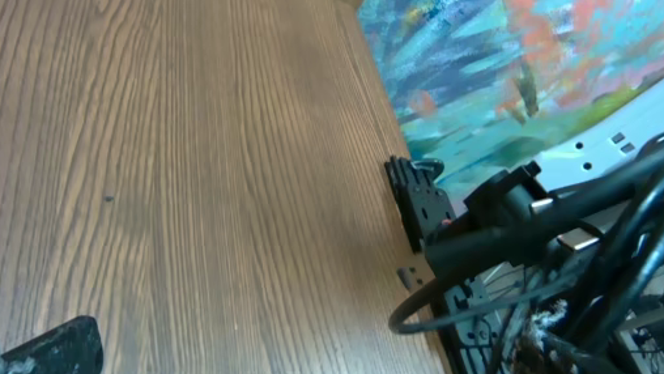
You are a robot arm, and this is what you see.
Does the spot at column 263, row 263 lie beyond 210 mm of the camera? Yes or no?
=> Yes.
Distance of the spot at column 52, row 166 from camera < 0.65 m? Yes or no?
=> Yes.
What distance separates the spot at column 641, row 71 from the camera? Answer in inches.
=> 47.4 in.
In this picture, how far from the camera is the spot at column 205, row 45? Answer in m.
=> 0.538 m.
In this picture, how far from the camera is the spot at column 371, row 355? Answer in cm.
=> 40.1 cm.
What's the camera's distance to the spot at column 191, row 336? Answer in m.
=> 0.325 m.
